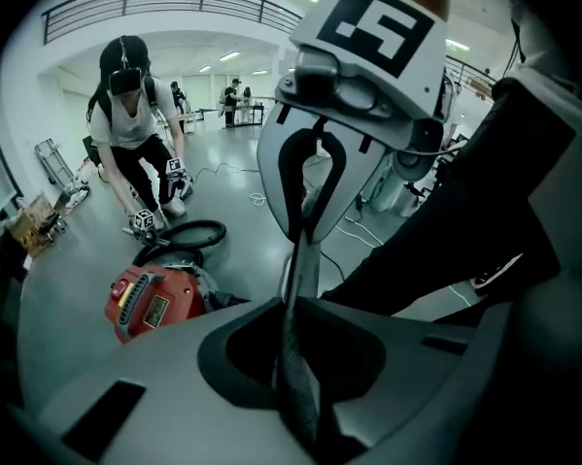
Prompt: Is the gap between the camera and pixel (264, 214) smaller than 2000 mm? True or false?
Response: true

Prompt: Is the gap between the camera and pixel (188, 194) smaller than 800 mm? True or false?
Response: false

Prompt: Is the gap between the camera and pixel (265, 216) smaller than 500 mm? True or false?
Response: false

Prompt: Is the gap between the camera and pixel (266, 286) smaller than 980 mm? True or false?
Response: true

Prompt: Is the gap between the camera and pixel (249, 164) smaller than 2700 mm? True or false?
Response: true

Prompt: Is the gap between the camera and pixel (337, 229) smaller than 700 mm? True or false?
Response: false

